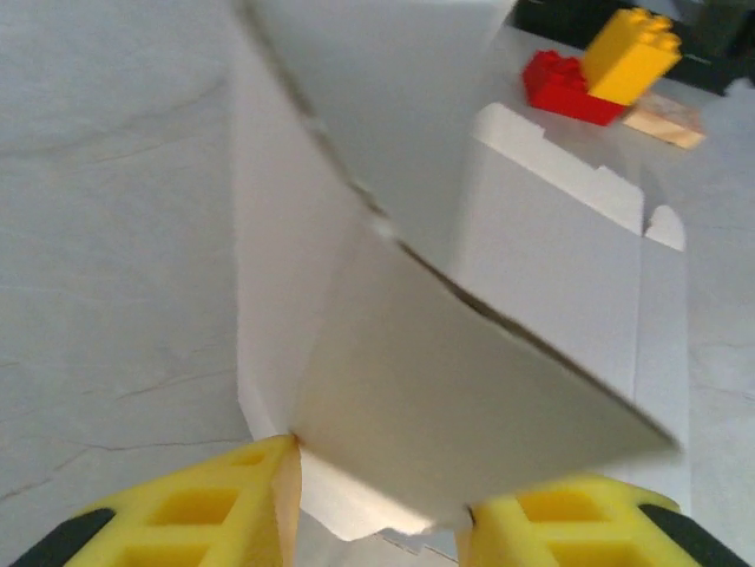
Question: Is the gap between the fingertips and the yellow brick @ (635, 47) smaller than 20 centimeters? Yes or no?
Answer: No

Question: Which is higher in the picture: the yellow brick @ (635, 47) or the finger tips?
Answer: The yellow brick @ (635, 47)

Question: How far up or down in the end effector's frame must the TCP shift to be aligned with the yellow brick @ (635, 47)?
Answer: 7.9 centimeters up

